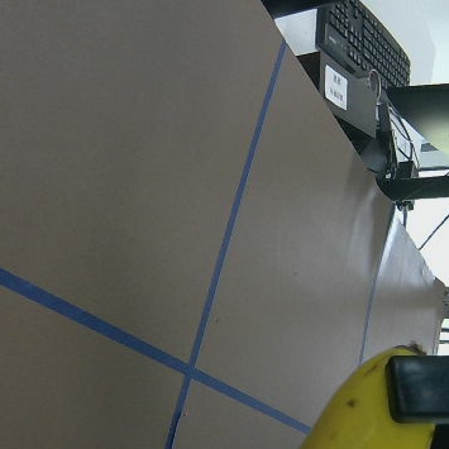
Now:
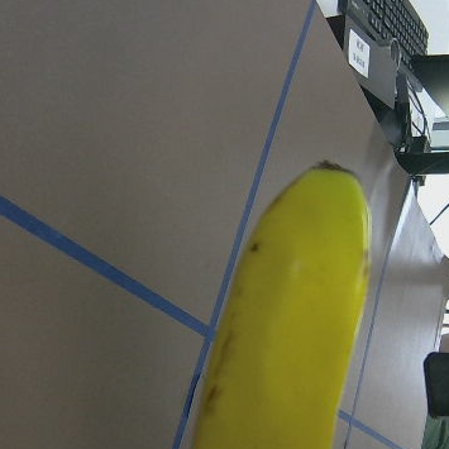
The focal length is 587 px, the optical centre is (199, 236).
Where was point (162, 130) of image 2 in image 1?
[134, 177]
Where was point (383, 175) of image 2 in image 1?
[366, 203]
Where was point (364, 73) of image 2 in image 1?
[342, 106]
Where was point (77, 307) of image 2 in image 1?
[53, 354]
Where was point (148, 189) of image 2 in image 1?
[122, 234]
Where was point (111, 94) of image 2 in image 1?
[81, 146]
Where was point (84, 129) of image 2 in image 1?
[54, 182]
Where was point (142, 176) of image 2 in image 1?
[115, 222]
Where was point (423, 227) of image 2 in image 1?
[411, 252]
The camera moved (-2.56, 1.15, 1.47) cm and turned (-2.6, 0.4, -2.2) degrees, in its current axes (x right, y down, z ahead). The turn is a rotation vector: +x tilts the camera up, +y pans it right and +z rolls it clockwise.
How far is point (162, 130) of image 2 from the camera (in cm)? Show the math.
In image 1: (134, 177)
Lens distortion: small
Corrected for the turn = (134, 177) rotated by (2.6, -0.4, 2.2) degrees = (132, 147)
Disparity in x = 132 - 162 = -30 px
Pixels from centre = 132 - 199 = -67 px
Depth = (focal length * move right - pixels from centre * move ahead) / disparity = (587 * (-2.56) - (-67) * 1.47) / (-30) = (-1502.72 - (-98.49)) / (-30) = -1404.23 / (-30) = 46.8 cm
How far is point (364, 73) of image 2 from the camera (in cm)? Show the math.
In image 1: (342, 106)
Lens distortion: small
Corrected for the turn = (342, 106) rotated by (2.6, -0.4, 2.2) degrees = (345, 84)
Disparity in x = 345 - 364 = -19 px
Pixels from centre = 345 - 199 = 146 px
Depth = (focal length * move right - pixels from centre * move ahead) / disparity = (587 * (-2.56) - 146 * 1.47) / (-19) = (-1502.72 - 214.62) / (-19) = -1717.34 / (-19) = 90.4 cm
